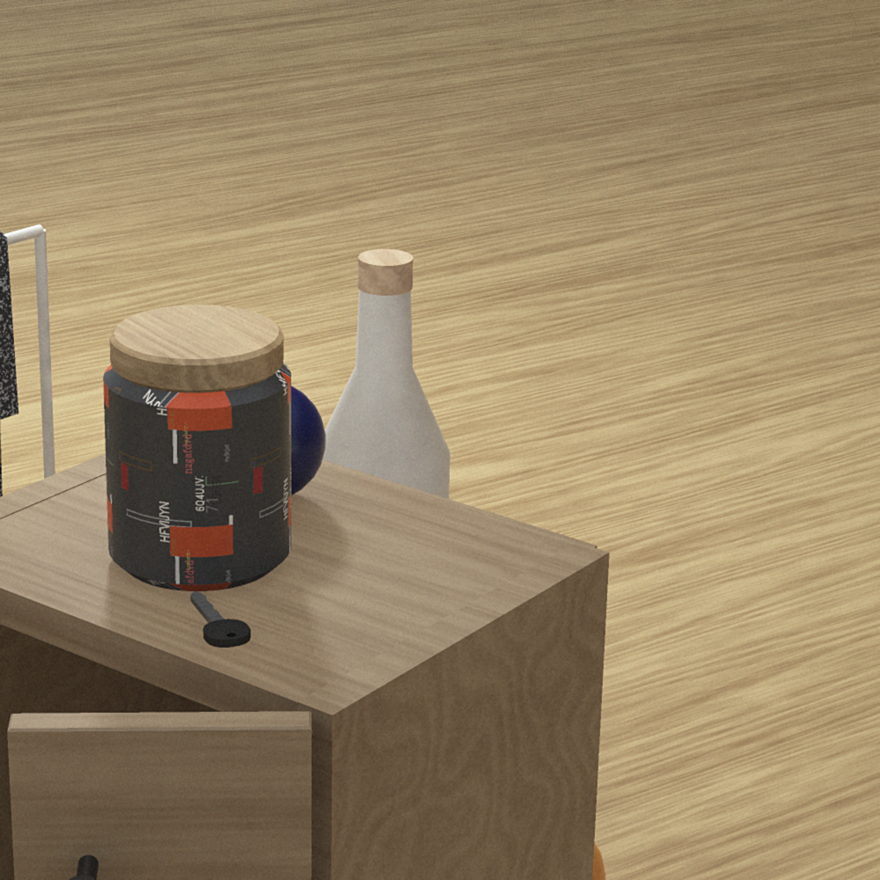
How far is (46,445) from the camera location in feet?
4.99

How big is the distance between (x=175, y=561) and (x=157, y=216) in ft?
4.69

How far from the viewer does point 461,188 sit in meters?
2.56

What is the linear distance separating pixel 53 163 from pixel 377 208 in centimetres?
37.3

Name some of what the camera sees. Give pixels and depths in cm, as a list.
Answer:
- key [219,626]: 102.6 cm

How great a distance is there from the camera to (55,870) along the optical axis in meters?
0.97

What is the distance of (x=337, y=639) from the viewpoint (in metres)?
1.02

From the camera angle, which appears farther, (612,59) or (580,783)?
(612,59)

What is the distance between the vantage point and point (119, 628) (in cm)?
103.0

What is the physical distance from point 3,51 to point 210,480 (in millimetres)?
2155

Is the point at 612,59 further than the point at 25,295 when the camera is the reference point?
Yes

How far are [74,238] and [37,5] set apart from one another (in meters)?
1.06

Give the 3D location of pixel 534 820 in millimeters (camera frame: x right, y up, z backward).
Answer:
(43, -171, -1114)

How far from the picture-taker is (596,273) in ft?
7.58

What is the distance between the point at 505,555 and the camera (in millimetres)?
1106

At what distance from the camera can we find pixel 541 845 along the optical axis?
1.12 metres

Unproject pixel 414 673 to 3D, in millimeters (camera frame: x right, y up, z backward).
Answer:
(-10, -95, -1004)
